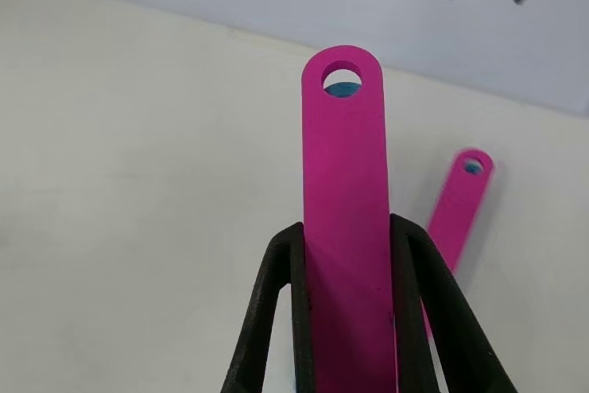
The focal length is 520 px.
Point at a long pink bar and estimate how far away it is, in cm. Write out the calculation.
Pixel: (463, 192)
Edge pixels: (438, 200), (476, 214)
Size in the image = √((476 − 438)² + (214 − 200)²) = 40 px
True size ≈ 1.9 cm
Depth = focal length × true size / size in the image = 520 × 1.9 / 40 = 24.7 cm
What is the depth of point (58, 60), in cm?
30.7
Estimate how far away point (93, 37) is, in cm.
30.8
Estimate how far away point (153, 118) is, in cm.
29.0
